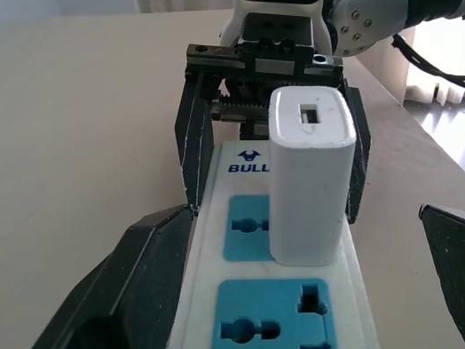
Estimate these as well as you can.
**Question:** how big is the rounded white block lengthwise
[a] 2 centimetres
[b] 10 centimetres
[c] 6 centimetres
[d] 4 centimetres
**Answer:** [c] 6 centimetres

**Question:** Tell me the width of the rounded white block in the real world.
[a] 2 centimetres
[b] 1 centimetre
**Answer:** [a] 2 centimetres

